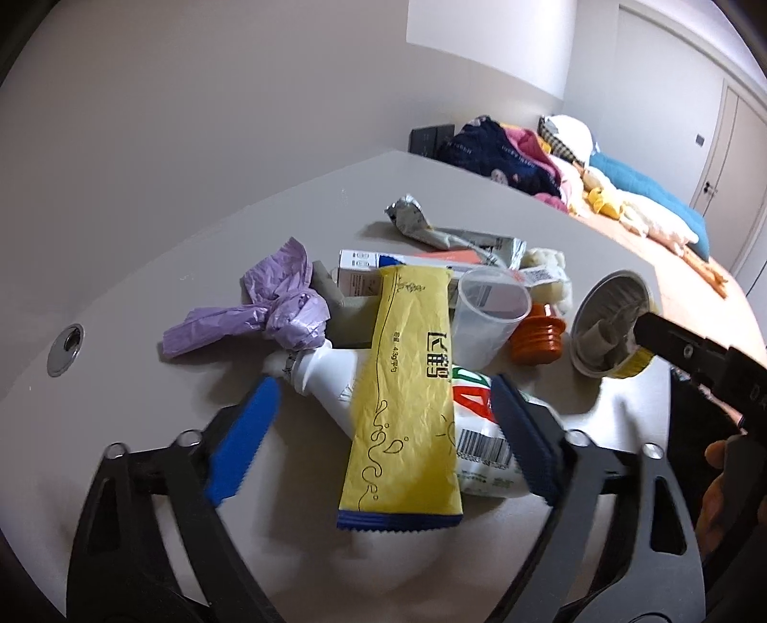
To get to the yellow sachet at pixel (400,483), what vertical direction in the photo does the white bottle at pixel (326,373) need to move in? Answer: down
Quick one: the yellow sachet narrower than 0.9 in? Reply YES or NO. Answer: NO
